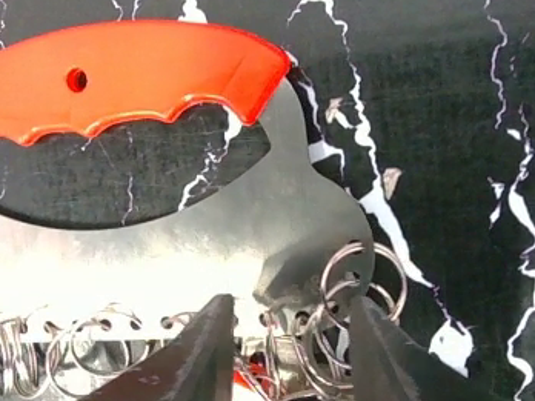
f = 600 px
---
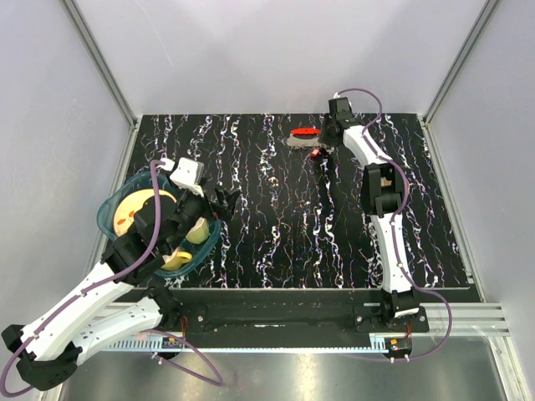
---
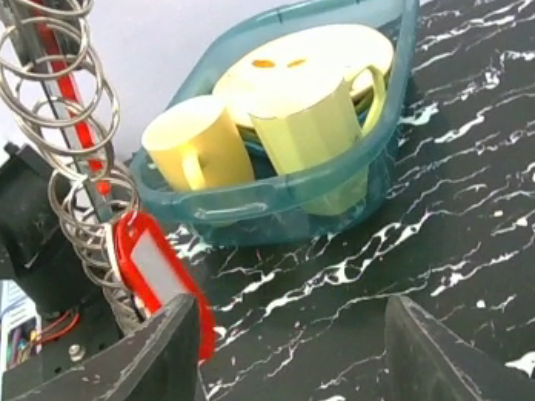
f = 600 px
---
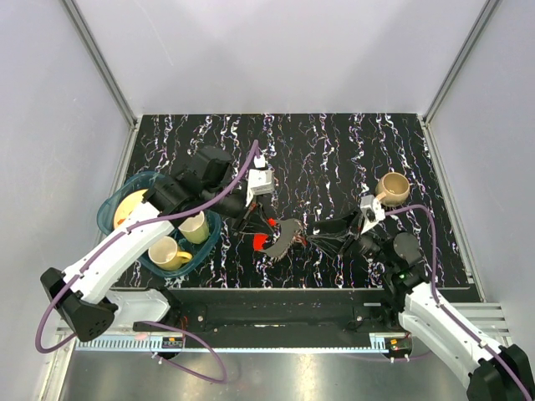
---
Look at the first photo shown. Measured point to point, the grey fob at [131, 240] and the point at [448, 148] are 9 cm apart.
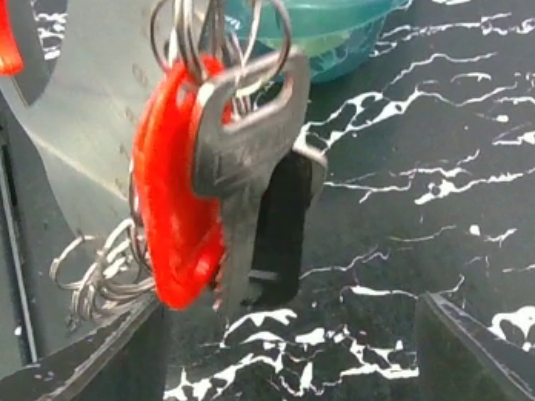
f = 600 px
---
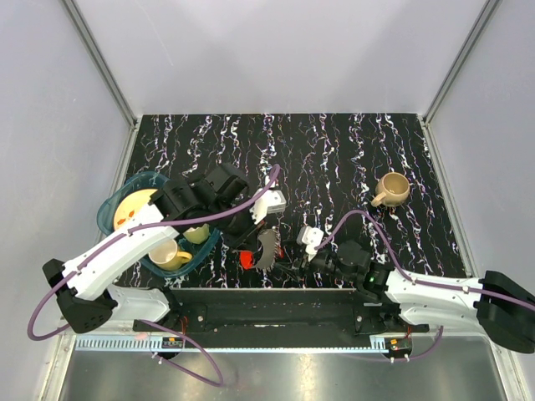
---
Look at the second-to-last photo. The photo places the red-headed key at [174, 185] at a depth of 9 cm.
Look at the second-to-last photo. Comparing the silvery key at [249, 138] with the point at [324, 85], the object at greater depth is the point at [324, 85].
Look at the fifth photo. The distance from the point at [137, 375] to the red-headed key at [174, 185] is 5 cm.
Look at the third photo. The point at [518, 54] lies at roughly 62 cm from the camera.
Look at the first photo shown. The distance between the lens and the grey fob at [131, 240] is 17 cm.
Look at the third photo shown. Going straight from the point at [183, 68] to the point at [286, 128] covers 39 cm.
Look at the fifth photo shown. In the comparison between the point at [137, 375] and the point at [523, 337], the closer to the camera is the point at [137, 375].
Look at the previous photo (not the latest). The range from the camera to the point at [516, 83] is 39 cm.
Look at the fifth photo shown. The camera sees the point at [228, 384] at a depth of 28 cm.
